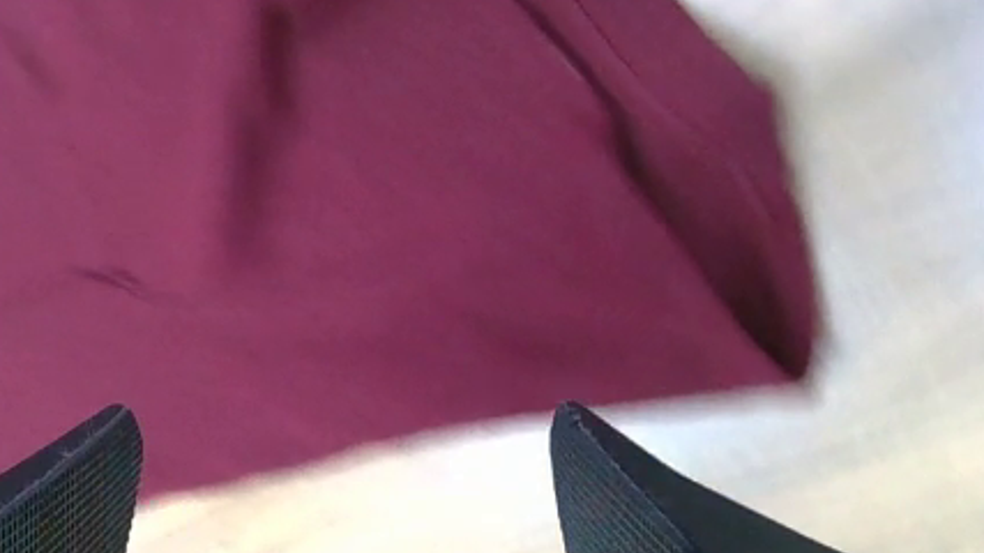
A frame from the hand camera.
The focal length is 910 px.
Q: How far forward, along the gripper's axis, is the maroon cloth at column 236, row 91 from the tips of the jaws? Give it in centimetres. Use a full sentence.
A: Measured along the approach axis, the fingertips are short of the maroon cloth at column 236, row 91 by 15.9 centimetres.
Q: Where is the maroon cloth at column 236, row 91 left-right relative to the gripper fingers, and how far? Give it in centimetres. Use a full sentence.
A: The sideways correction needed to align the end effector with the maroon cloth at column 236, row 91 is 3.8 centimetres left.
